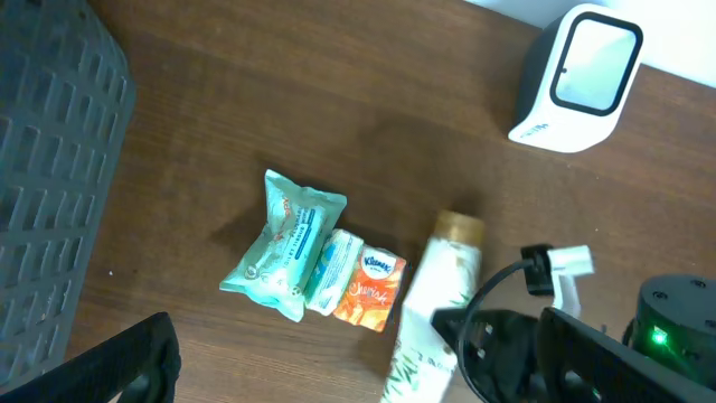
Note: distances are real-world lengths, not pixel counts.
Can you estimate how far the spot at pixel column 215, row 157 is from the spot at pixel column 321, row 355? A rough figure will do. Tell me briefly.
~23 cm
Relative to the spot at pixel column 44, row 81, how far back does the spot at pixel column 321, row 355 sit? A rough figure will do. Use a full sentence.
The spot at pixel column 321, row 355 is 15 cm farther back.
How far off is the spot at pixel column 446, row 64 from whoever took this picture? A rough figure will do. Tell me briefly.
Somewhere near 40 cm.
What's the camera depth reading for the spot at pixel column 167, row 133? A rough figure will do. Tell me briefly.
Estimated at 36 cm.
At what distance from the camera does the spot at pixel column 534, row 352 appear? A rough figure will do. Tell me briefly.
27 cm or so.
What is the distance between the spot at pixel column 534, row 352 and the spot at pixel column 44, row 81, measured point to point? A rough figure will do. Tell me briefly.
Close to 37 cm.
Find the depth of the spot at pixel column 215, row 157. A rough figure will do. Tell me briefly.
Approximately 36 cm.
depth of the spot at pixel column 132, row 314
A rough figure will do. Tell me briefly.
About 34 cm.
